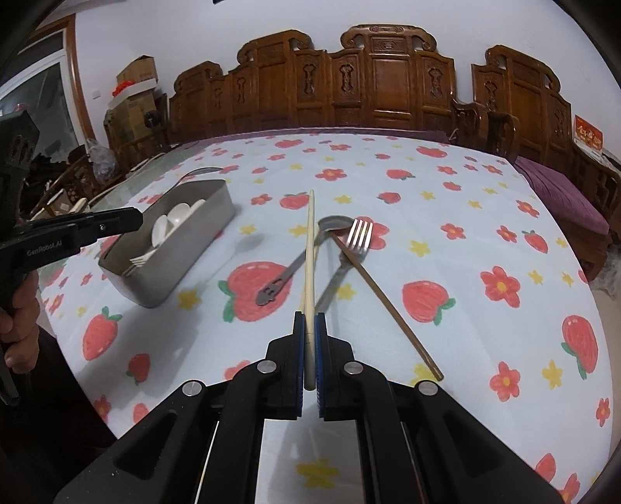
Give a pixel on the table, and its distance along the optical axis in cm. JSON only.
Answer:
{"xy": [446, 217], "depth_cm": 28.9}

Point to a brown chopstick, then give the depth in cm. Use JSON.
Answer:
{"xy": [384, 302], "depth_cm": 20.6}

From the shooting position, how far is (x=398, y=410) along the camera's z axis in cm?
6.4

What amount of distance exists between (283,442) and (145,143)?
2126 mm

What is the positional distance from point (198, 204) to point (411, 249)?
11.95 inches

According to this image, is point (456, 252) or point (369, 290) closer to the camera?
point (369, 290)

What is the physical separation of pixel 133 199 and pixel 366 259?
0.657m

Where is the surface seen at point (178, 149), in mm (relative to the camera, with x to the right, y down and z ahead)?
(-980, -843, 1453)

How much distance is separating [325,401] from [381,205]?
0.303m

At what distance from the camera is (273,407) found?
66 millimetres

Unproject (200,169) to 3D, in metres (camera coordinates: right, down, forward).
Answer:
(-0.295, -0.251, 0.568)

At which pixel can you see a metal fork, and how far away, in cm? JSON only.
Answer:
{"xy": [359, 235], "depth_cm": 26.7}

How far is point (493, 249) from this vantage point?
0.767 feet

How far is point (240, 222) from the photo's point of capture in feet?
1.099

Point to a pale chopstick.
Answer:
[309, 248]

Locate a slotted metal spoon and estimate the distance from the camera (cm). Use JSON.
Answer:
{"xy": [287, 271], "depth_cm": 24.9}

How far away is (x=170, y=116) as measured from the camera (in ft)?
5.042

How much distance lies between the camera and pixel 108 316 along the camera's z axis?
0.752 ft

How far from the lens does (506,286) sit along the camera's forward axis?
0.634ft

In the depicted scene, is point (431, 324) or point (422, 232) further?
point (422, 232)

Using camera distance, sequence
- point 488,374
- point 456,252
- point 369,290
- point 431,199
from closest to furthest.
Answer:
point 488,374 → point 369,290 → point 456,252 → point 431,199

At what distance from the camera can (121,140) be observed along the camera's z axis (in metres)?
1.331
